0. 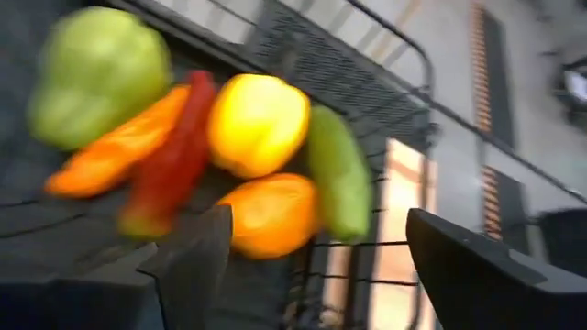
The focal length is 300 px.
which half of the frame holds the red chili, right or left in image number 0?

left

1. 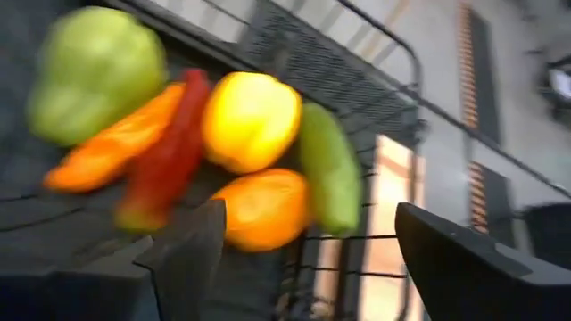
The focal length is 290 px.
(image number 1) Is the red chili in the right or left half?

left

